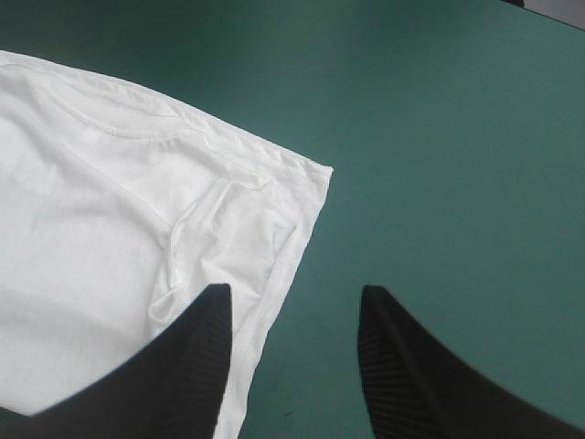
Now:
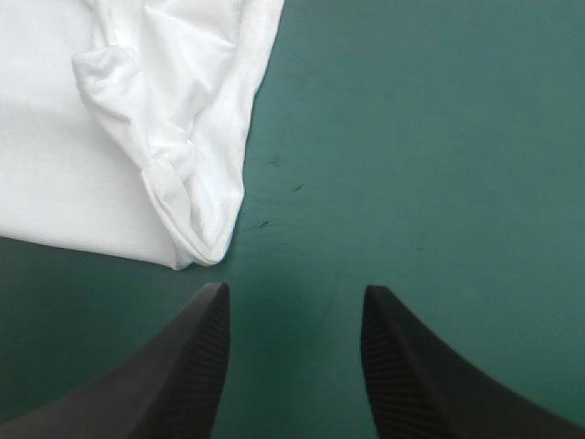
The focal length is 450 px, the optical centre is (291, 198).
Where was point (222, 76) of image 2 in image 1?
[246, 314]
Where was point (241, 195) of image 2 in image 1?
[243, 416]
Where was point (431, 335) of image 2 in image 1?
on the gripper
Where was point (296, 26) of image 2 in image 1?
[306, 280]
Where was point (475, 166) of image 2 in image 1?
hidden
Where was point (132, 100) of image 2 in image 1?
hidden
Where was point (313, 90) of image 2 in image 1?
[312, 333]
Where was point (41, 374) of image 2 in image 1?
out of view
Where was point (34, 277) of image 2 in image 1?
out of view
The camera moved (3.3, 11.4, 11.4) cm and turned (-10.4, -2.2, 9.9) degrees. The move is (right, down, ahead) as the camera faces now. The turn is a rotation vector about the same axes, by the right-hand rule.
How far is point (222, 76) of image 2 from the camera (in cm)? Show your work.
In image 1: (246, 314)
Lens distortion: small
Corrected for the turn = (246, 314) rotated by (10.4, 2.2, -9.9) degrees = (277, 234)
Disparity in y = 234 − 76 = 158 px
Pixels from centre = 234 − 198 = 36 px
Depth = (focal length × move down − pixels from centre × move ahead) / disparity = (450 × 11.4 − 36 × 11.4) / 158 = (5130 − 410.4) / 158 = 4719.6 / 158 = 29.9 cm
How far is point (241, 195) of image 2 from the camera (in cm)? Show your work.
In image 1: (243, 416)
Lens distortion: small
Corrected for the turn = (243, 416) rotated by (10.4, 2.2, -9.9) degrees = (292, 326)
Disparity in y = 326 − 195 = 131 px
Pixels from centre = 326 − 198 = 128 px
Depth = (focal length × move down − pixels from centre × move ahead) / disparity = (450 × 11.4 − 128 × 11.4) / 131 = (5130 − 1459.2) / 131 = 3670.8 / 131 = 28.0 cm
